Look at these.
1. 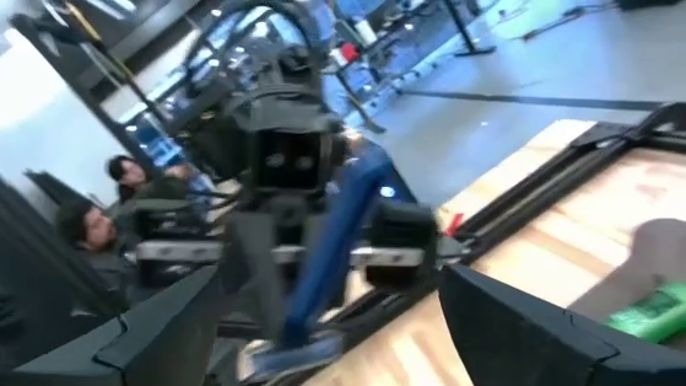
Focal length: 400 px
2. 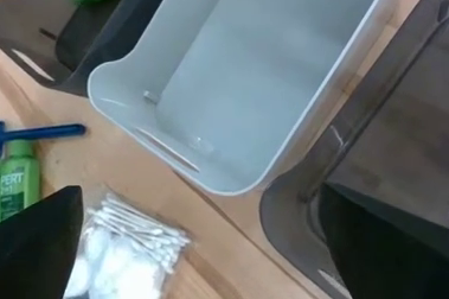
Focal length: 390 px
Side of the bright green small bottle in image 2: left.
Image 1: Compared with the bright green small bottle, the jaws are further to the left in the image.
